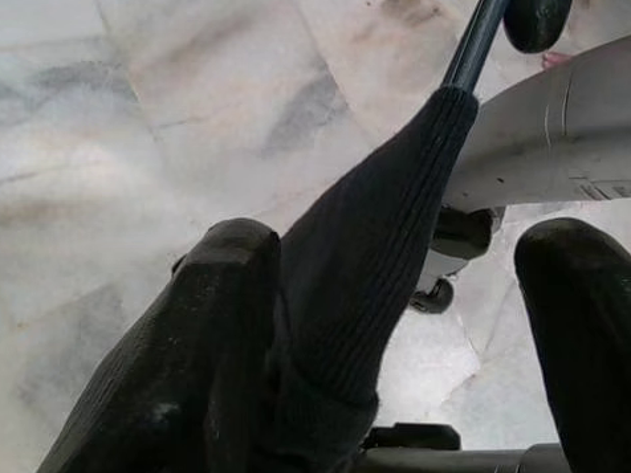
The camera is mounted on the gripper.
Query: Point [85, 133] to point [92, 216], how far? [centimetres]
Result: 13.6
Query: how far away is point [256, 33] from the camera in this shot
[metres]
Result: 0.939
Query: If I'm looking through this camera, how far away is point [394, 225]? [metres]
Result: 0.098
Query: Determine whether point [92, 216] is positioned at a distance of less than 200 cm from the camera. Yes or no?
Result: yes
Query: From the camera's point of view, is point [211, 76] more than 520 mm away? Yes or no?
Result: yes
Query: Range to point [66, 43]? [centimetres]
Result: 87.6
